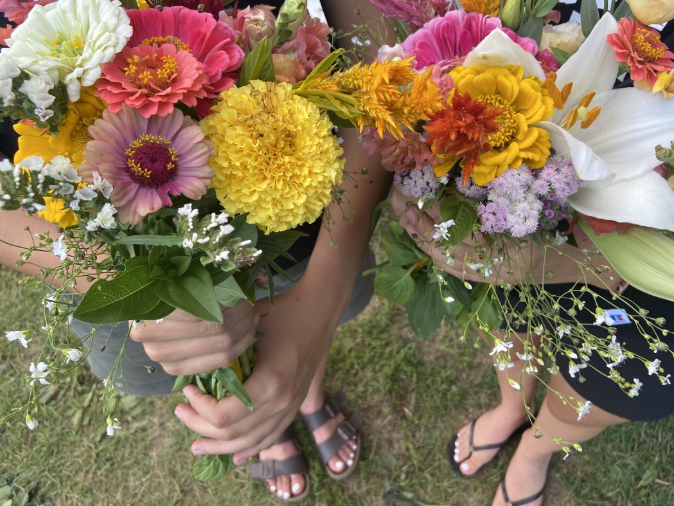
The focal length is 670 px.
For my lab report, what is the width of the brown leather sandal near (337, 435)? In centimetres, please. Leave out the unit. 8.5
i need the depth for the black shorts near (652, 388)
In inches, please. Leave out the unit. 36.1
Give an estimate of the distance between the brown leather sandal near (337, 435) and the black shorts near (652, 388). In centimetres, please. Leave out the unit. 56.6
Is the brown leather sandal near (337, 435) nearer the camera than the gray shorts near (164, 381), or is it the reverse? gray shorts
